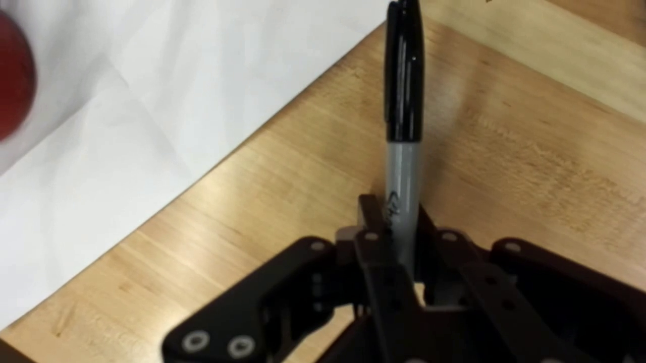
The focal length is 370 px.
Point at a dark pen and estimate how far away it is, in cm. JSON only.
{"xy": [405, 28], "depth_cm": 13.0}
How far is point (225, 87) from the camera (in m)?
0.183
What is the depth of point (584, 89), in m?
0.158
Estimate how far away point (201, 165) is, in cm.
19.0
